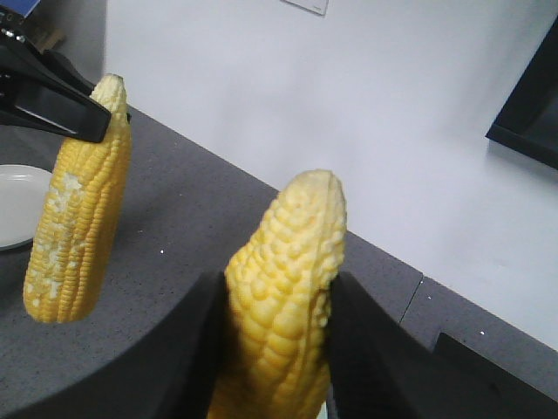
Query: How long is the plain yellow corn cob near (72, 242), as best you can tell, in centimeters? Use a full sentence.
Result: A ruler laid along the plain yellow corn cob near (72, 242) would read about 17.6 cm.
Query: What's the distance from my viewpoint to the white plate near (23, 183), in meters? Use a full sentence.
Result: The white plate near (23, 183) sits 0.739 m from the camera.
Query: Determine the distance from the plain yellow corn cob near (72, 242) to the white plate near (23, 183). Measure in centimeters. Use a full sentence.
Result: A straight line from the plain yellow corn cob near (72, 242) to the white plate near (23, 183) would be 53.5 cm long.
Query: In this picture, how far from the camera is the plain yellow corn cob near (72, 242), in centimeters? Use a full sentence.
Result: From the viewpoint of this photo, the plain yellow corn cob near (72, 242) is 29.5 cm away.
